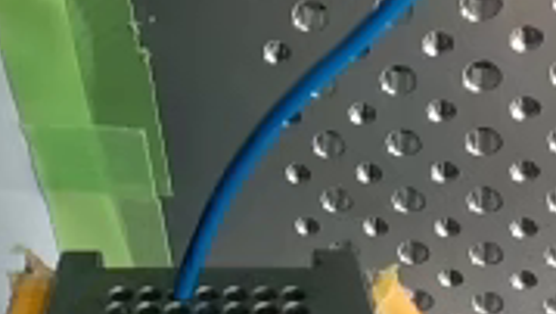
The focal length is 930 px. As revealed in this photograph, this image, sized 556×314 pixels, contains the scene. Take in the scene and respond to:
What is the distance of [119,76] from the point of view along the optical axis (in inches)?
10.18

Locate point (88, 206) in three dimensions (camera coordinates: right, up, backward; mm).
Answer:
(-60, -16, -292)

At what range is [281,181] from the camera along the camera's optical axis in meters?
0.272

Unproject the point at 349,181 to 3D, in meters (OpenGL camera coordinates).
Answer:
(0.020, -0.007, -0.268)

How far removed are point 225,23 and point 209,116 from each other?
3.1 cm

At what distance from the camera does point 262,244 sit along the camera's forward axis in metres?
0.290

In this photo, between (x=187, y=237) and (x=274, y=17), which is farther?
(x=187, y=237)

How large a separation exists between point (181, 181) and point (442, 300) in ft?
0.287

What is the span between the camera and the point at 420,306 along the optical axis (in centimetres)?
29.8

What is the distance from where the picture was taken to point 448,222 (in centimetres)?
27.6

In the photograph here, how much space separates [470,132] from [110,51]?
3.89 inches

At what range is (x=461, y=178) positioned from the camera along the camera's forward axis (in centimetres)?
26.1

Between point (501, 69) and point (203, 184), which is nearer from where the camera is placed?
point (501, 69)

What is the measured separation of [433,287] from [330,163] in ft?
0.181

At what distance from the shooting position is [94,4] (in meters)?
0.245

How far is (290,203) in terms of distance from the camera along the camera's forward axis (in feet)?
0.908

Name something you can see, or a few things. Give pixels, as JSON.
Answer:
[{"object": "blue cable", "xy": [346, 48]}]
